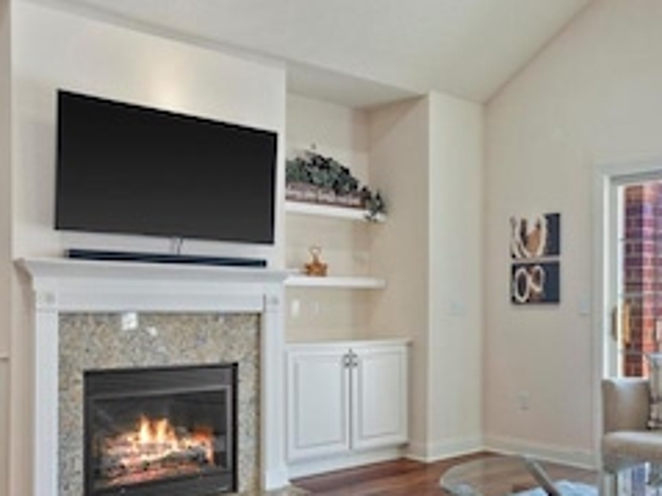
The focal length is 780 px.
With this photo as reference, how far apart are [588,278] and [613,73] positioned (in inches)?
52.4

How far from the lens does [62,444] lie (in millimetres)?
3928

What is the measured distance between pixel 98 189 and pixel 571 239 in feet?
9.33

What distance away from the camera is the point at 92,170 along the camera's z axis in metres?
4.08

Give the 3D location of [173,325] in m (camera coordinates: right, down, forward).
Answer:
(-0.78, 0.43, 4.31)

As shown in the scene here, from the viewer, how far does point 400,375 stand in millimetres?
5262

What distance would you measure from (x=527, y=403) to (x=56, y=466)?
2910 mm

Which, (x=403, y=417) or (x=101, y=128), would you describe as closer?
(x=101, y=128)

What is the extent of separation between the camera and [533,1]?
4895mm

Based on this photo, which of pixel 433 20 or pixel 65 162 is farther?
pixel 433 20

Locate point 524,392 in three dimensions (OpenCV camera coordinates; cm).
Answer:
(137, 101, 520)

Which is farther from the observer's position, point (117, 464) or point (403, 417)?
point (403, 417)

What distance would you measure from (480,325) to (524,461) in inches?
100

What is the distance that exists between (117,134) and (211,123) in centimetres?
50

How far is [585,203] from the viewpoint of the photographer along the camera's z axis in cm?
494

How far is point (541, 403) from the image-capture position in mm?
5068

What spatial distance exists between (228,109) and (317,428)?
1.95 metres

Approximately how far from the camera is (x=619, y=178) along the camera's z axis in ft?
15.8

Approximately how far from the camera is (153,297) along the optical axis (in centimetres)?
422

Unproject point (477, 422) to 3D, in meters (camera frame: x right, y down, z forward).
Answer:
(1.09, 1.28, 5.48)

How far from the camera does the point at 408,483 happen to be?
14.8 ft
